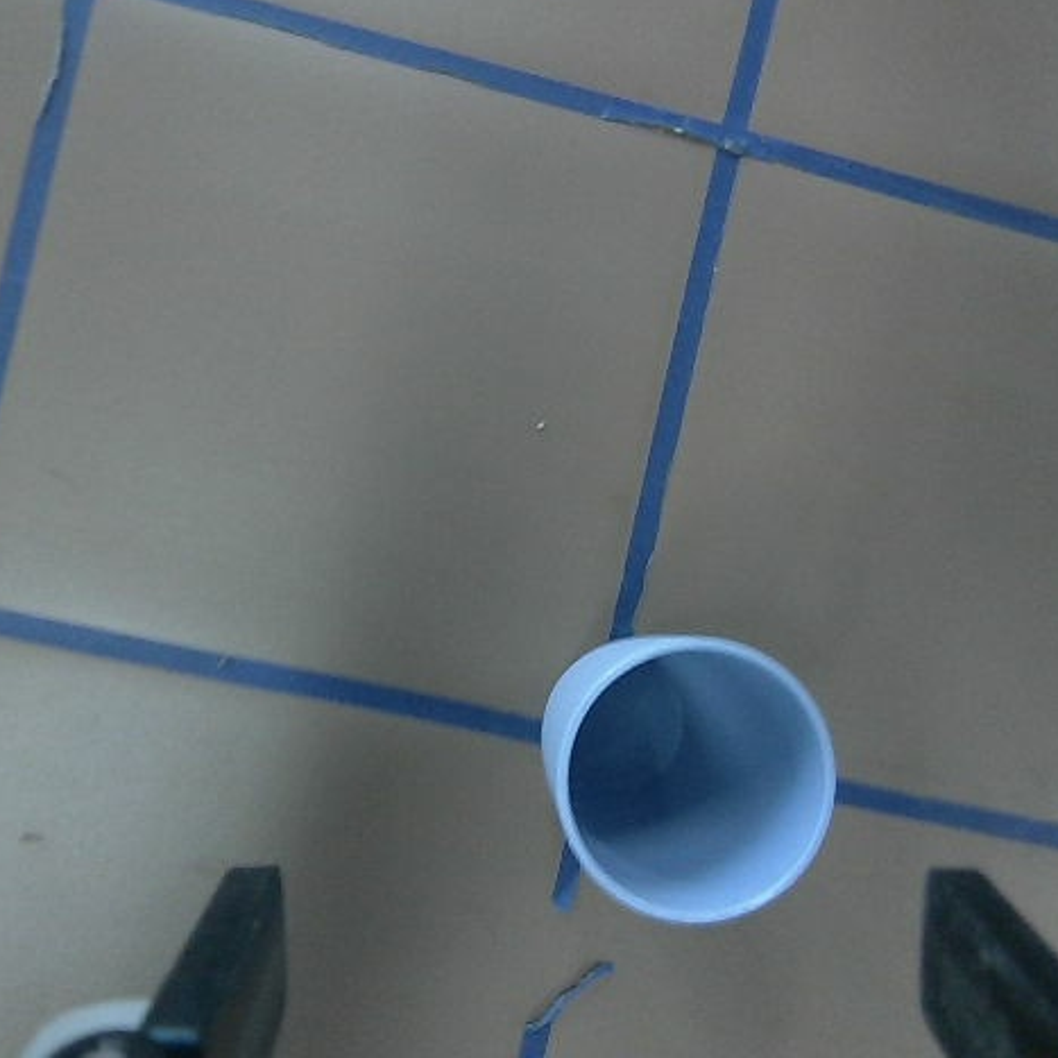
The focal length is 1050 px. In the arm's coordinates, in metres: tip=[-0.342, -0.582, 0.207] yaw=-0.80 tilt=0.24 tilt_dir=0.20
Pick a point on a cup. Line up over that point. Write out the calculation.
Cup: at (685, 746)
Where the gripper would land: (471, 731)
Offset right in the image ≈ 0.079 m
Offset up in the image ≈ -0.007 m
Image right, in the arm's axes = (cos(yaw), sin(yaw)) = (cos(-0.80), sin(-0.80)) = (0.697, -0.717)
Image up, in the arm's axes = (-sin(yaw), cos(yaw)) = (0.717, 0.697)
Move = offset right × image right + offset up × image up = 0.079 × (0.697, -0.717) + (-0.007) × (0.717, 0.697) = (0.050, -0.062) m
New position = tip + move = (-0.342, -0.582) + (0.050, -0.062) = (-0.292, -0.644) m
Distance to move = √(0.050² + (-0.062)²) = 0.080 m
Lined up to begin with (within 0.02 m)? 0.080 ≥ 0.02, so no
